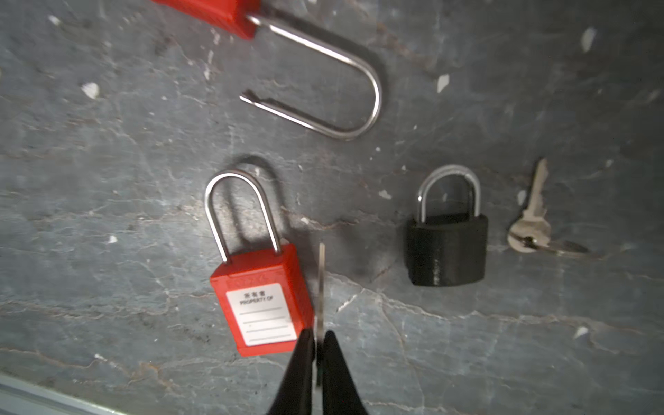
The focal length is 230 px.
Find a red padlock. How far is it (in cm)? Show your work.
Pixel: (257, 281)
Edge pixels: (225, 170), (278, 352)
Size in the image = √((278 - 225)² + (352 - 170)²) = 190 px
Physical size ≈ 8.6 cm
Depth = focal length × physical size / size in the image = 230 × 8.6 / 190 = 10.4 cm
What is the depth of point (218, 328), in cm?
14.2
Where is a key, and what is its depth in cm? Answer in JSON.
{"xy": [531, 228], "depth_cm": 10.4}
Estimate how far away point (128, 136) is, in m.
0.112
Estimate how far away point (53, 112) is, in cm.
11.2
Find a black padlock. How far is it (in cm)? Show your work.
Pixel: (446, 239)
Edge pixels: (445, 286), (448, 165)
Size in the image = √((448 - 445)² + (286 - 165)²) = 121 px
Physical size ≈ 5.0 cm
Depth = focal length × physical size / size in the image = 230 × 5.0 / 121 = 9.5 cm
